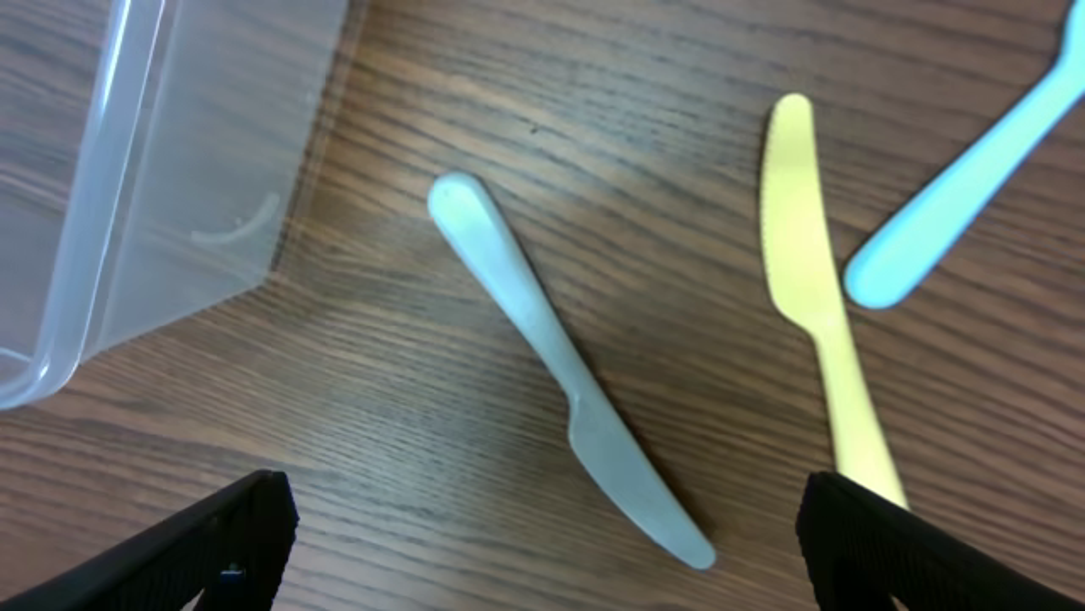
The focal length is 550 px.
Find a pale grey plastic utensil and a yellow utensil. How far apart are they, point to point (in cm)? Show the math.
Pale grey plastic utensil: at (465, 213), depth ≈ 19.1 cm
Yellow utensil: at (804, 282), depth ≈ 19.0 cm
Offset across the image ≈ 12.0 cm
Depth offset = 19.1 − 19.0 = 0.1 cm
Total distance = √(offset across the image² + depth offset²) = √(12.0² + 0.1²) = 12.0 cm
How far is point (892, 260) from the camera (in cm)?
18.4
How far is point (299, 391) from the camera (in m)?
0.22
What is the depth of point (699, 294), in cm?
19.7
